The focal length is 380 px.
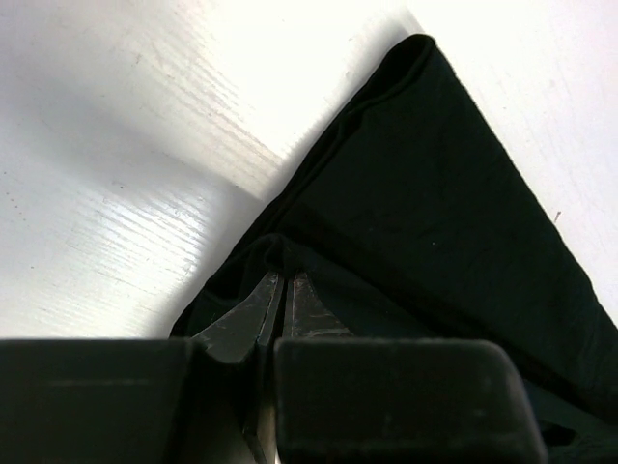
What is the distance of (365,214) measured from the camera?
215mm

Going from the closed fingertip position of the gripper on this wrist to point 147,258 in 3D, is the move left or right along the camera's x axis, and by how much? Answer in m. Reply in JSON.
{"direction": "left", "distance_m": 0.069}

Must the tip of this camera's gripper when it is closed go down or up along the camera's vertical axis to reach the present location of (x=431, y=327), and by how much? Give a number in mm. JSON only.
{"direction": "down", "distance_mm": 52}

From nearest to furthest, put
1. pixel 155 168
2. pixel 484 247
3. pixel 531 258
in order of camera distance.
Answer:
pixel 155 168 < pixel 484 247 < pixel 531 258

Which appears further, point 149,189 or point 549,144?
point 549,144

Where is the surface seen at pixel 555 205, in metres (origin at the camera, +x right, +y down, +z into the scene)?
(0.193, -0.023, 0.286)

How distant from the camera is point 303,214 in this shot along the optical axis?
19.9cm

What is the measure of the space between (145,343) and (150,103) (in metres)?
0.14

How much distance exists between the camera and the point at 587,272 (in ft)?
1.15

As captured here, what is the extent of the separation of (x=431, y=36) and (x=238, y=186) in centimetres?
12.0

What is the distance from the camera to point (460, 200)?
0.792ft

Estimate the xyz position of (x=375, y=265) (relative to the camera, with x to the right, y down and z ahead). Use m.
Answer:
(0.046, 0.018, 0.236)

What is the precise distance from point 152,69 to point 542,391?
44.4cm

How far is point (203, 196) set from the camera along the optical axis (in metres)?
0.18

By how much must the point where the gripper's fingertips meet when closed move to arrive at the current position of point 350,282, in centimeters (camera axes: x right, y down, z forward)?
(3.5, 1.2, 8.5)

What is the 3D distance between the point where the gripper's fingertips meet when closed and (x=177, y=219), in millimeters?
66

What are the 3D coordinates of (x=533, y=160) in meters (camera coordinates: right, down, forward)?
(0.157, -0.050, 0.254)

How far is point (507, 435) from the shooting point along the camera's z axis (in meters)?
0.03

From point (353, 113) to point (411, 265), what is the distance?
11.2 cm

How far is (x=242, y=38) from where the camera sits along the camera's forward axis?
0.15 meters

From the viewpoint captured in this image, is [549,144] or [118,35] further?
[549,144]

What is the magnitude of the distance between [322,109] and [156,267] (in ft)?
0.36

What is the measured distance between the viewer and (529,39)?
0.21 m

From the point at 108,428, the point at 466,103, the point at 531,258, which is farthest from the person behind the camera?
the point at 531,258

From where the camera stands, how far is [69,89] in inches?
5.53

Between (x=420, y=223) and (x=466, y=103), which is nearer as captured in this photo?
(x=466, y=103)

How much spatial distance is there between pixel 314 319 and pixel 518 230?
0.24 meters
